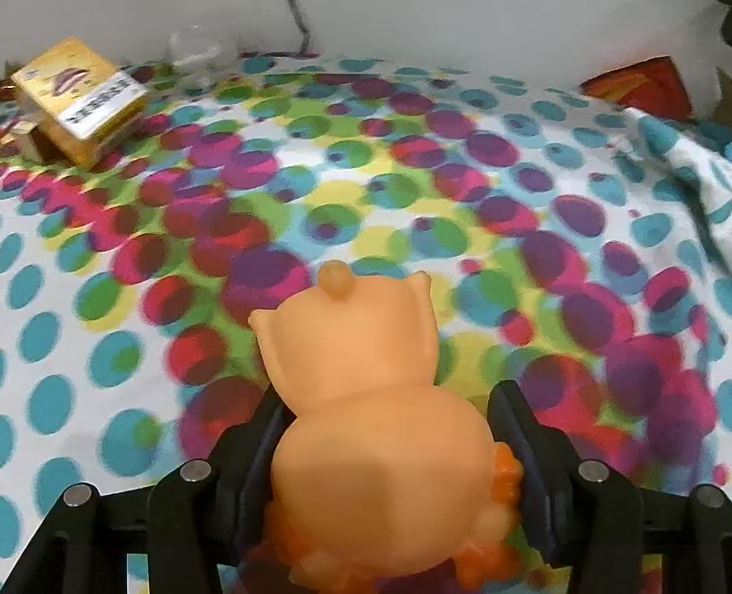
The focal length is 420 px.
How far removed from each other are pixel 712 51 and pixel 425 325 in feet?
1.060

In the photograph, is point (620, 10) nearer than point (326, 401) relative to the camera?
No

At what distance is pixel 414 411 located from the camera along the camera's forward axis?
0.078 m

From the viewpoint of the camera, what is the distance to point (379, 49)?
239 millimetres

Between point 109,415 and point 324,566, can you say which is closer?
point 324,566

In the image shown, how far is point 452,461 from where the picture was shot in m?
0.073

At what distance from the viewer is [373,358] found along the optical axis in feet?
0.295

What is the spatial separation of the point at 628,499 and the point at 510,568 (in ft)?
0.096

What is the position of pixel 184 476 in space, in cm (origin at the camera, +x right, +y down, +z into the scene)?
(-3.6, 3.6, 7.2)

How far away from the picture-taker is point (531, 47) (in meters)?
0.225

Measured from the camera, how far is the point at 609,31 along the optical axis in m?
0.203

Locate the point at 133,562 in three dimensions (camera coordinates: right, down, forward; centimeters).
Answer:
(-6.9, 7.9, 9.1)

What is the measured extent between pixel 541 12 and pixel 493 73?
57 millimetres

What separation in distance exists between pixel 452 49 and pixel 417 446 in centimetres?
25.3

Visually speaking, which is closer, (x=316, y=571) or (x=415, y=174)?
(x=316, y=571)

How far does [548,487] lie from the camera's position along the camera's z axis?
6.8 centimetres

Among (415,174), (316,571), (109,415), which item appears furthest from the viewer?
(415,174)

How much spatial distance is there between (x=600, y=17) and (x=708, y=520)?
28.5 centimetres

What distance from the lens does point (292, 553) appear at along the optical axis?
0.073 m

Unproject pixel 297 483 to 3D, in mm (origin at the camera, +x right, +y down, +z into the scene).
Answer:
(-14, 36, 75)

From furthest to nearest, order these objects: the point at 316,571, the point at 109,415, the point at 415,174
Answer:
the point at 415,174 > the point at 109,415 > the point at 316,571

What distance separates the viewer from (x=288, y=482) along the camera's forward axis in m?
0.076
